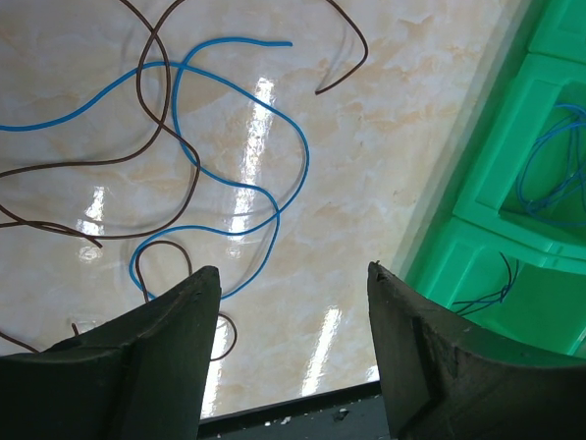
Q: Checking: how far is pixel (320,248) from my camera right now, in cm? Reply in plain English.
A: Roughly 27.9 centimetres.
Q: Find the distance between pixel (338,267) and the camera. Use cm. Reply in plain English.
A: The depth is 29.4 centimetres.
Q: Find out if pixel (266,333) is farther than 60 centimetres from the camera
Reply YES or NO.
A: NO
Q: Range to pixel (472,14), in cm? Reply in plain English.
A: Looks like 25.6 centimetres.
